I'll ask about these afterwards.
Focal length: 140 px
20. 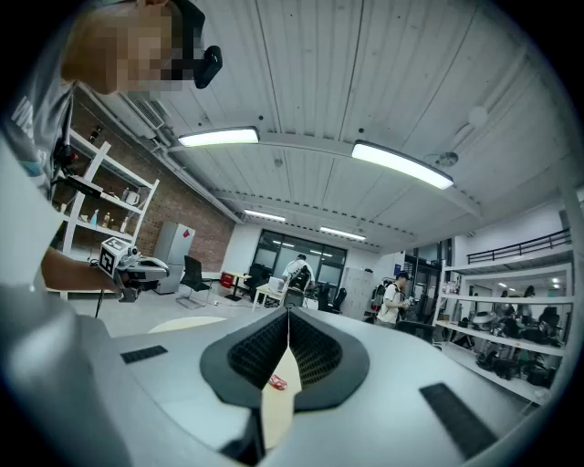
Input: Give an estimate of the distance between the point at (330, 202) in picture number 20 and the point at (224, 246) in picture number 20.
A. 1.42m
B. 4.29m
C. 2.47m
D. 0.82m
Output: B.
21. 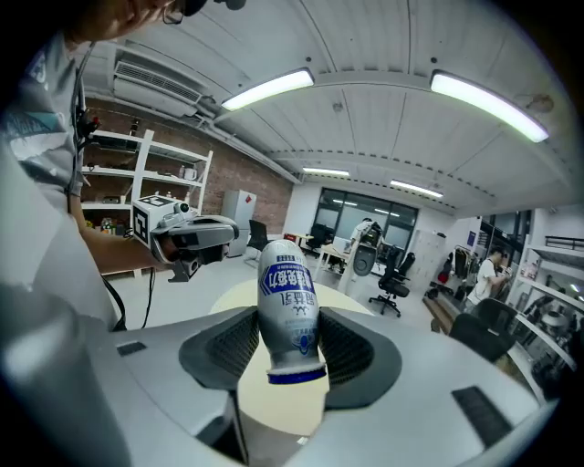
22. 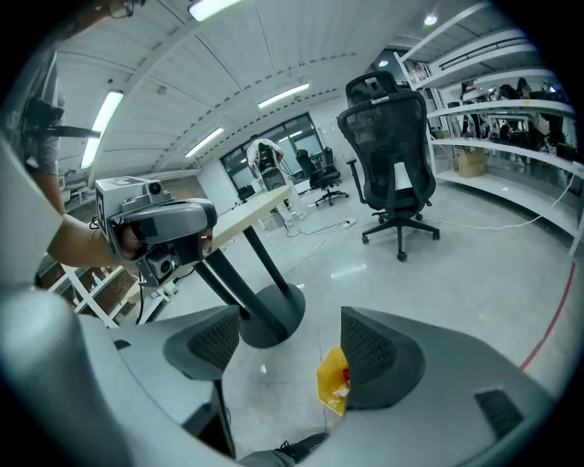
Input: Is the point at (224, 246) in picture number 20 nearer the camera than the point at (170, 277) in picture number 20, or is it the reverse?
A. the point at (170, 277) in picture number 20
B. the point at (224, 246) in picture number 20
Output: A.
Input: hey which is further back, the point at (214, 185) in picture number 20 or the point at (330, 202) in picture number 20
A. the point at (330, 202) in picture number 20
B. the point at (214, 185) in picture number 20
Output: B.
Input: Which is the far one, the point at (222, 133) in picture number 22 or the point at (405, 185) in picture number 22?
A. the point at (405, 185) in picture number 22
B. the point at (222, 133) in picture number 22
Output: B.
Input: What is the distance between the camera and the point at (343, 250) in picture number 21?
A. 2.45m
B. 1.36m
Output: A.
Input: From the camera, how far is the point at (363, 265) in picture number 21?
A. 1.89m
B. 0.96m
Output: A.
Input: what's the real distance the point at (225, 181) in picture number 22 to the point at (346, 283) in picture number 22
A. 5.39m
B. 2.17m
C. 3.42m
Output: A.
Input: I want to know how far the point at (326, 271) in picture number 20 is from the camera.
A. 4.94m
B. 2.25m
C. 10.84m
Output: A.
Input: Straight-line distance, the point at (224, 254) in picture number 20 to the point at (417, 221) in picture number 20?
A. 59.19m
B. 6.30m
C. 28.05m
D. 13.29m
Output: B.
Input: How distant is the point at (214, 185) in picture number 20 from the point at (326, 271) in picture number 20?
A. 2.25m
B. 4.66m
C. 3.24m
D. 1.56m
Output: B.
